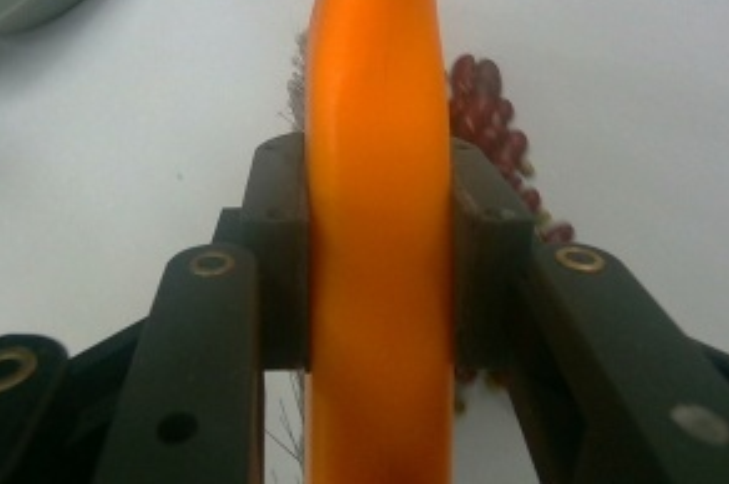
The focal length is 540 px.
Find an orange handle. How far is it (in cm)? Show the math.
Pixel: (378, 128)
Opposite edges: (310, 184), (448, 184)
Size in pixels = 448 − 310 = 138 px
Actual size ≈ 2.1 cm
Depth = focal length × actual size ÷ size in pixels = 540 × 2.1 ÷ 138 = 8.2 cm
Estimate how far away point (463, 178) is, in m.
0.090
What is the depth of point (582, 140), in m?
0.172
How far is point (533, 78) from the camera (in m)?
0.183
